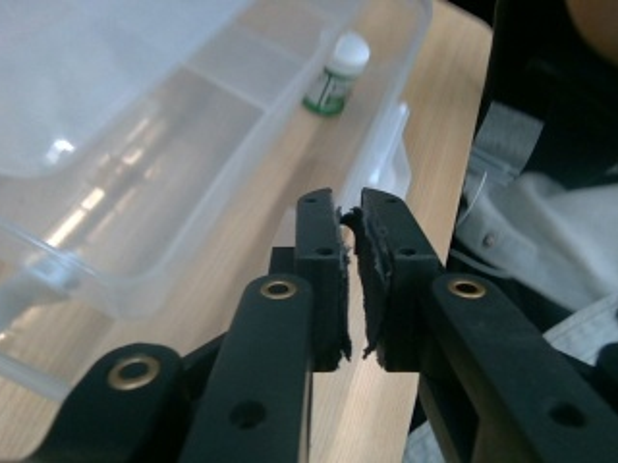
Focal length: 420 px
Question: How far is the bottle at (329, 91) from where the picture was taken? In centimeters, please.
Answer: About 32.6 centimeters.

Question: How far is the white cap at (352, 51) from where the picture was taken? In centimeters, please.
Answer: About 30.6 centimeters.

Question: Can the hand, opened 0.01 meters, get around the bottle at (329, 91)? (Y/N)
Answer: N

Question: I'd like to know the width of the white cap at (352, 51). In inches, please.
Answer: It's about 1.0 inches across.

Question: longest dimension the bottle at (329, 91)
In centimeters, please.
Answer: I'd put the bottle at (329, 91) at 6.4 centimeters.

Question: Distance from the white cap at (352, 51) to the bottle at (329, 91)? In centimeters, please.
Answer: Around 3.5 centimeters, point to point.

